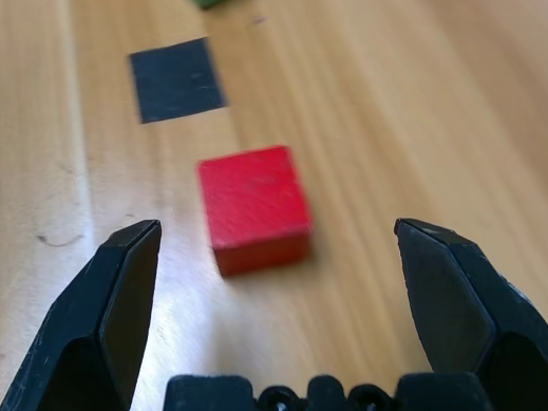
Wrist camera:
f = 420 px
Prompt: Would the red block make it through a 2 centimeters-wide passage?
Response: no

